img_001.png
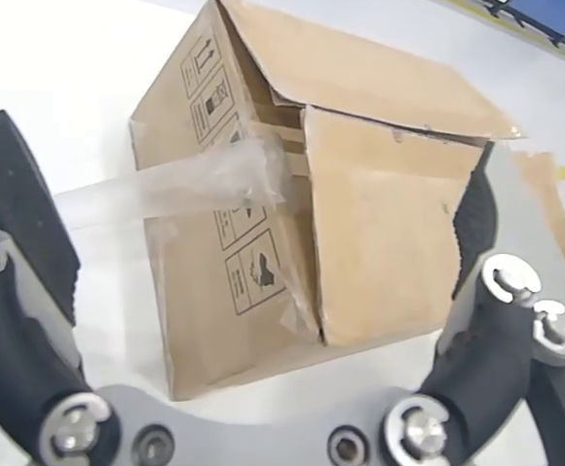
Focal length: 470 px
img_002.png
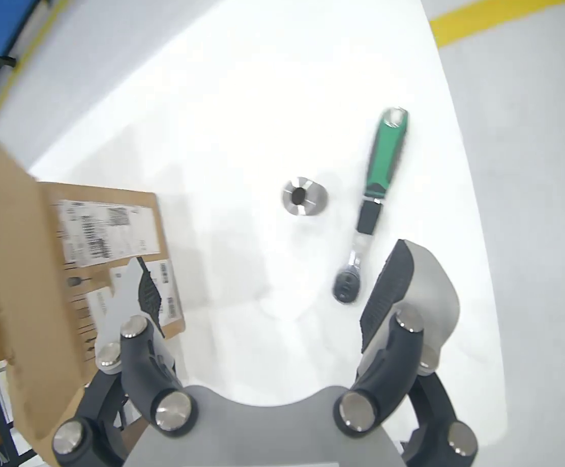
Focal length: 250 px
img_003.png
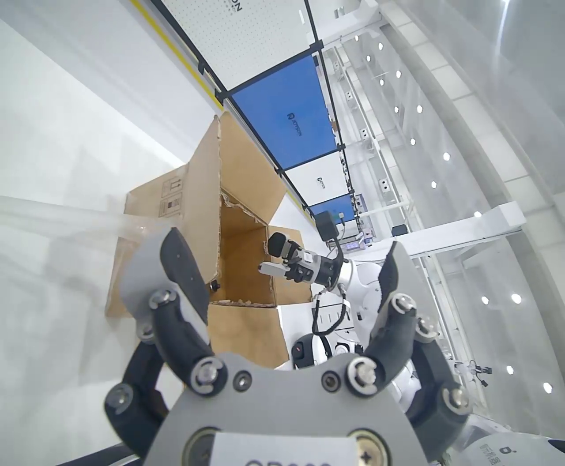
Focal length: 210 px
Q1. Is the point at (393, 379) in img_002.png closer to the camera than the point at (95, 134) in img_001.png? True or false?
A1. true

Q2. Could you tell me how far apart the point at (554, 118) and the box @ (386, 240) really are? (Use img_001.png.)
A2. 3.487m

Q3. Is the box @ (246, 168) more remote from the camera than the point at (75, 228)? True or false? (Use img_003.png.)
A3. true

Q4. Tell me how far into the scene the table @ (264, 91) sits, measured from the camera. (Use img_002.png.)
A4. 0.312m

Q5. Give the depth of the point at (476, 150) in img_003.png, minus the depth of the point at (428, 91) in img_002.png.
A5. 4.315m

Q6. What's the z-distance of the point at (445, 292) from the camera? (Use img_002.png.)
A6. 0.082m

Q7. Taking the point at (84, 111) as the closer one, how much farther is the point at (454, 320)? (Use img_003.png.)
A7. 5.243m

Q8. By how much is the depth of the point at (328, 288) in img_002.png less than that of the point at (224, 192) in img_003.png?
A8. 0.159m

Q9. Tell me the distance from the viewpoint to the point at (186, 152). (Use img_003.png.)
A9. 1.555m

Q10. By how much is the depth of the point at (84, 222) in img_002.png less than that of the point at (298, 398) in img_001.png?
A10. 0.130m

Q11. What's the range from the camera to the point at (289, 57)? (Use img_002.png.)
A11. 0.294m

